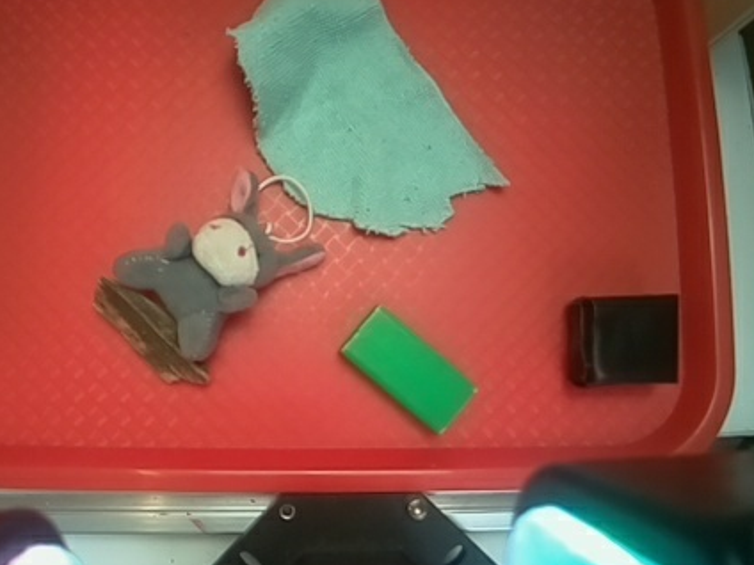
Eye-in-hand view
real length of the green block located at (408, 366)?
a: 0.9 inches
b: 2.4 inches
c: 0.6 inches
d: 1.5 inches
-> b
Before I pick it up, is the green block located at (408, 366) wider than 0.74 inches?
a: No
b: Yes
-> b
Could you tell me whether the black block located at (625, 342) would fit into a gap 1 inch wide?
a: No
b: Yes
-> a
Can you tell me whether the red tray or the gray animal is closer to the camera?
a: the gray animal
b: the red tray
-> a
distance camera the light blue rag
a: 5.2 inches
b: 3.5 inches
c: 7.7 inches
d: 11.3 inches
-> d
